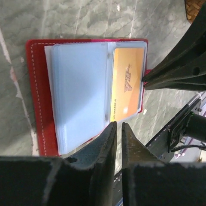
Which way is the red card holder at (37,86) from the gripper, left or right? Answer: left
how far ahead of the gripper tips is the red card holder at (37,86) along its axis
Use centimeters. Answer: about 1.9 centimeters
